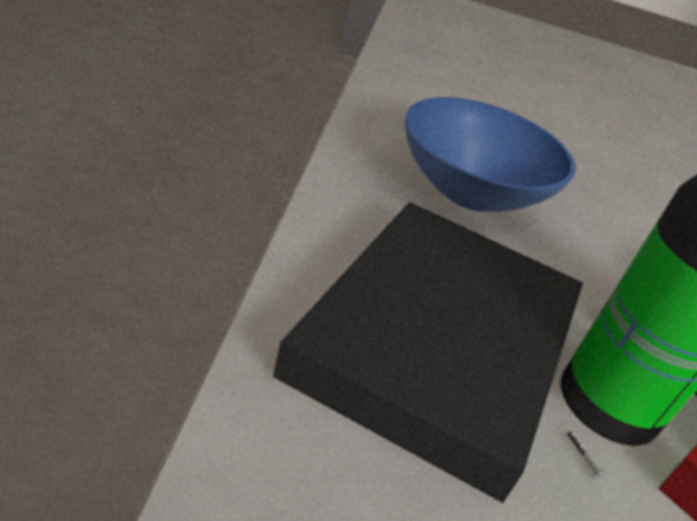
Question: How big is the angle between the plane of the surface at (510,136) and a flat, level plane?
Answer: 58 deg

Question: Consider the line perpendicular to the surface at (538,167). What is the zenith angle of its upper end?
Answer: 52 deg

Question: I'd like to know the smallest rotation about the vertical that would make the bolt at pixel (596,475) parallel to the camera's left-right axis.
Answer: 69 deg

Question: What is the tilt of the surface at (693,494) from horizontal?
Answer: 90 deg

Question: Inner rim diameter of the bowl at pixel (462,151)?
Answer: 11.5 cm

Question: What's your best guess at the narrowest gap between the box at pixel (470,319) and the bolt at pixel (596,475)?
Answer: 1.7 cm

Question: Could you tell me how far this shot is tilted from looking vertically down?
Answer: 52 deg

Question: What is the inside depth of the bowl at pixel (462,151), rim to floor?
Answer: 4.2 cm

